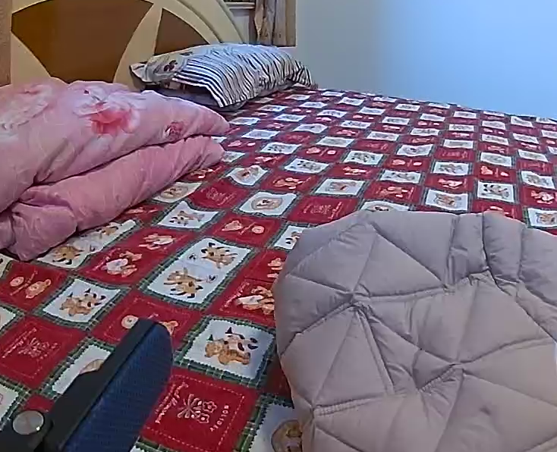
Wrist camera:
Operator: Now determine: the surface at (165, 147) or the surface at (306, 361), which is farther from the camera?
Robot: The surface at (165, 147)
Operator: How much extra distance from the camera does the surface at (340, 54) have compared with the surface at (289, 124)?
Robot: 43 in
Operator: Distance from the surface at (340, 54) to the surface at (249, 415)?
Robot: 88 in
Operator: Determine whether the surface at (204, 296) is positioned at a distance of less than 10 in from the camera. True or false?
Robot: False
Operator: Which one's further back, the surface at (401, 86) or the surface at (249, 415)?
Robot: The surface at (401, 86)
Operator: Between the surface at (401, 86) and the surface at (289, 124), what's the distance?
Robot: 51 in
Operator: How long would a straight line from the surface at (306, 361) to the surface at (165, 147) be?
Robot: 23 in
